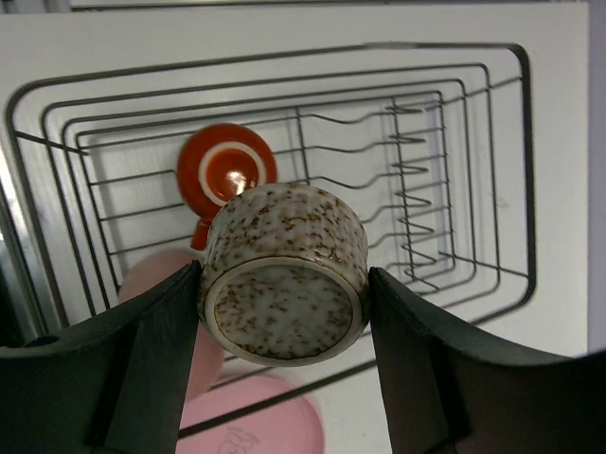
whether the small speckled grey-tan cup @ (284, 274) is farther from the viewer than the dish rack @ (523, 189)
No.

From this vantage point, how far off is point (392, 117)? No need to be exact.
41 cm.

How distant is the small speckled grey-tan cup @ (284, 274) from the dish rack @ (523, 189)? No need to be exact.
49 cm.

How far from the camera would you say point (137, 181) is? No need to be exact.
33 cm.

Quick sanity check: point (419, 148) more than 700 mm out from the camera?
No.

